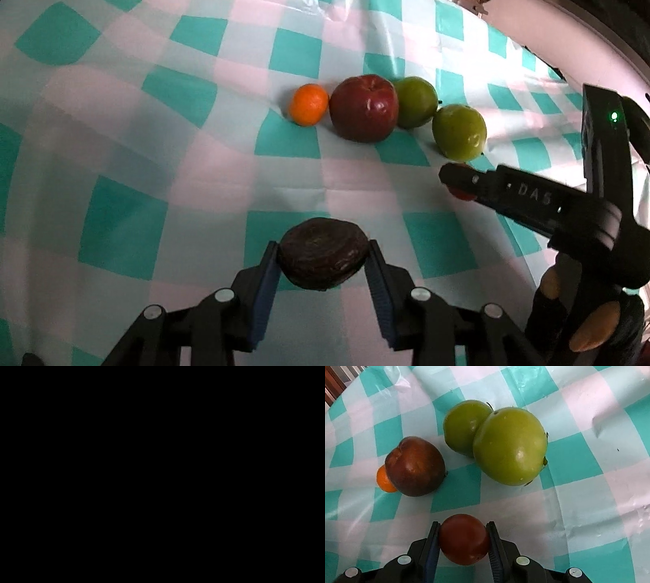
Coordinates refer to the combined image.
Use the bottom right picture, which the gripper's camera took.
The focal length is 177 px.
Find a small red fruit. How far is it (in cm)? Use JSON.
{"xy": [464, 539], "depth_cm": 10.1}
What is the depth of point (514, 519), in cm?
12.9
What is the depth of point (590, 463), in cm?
12.2
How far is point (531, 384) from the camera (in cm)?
17.6
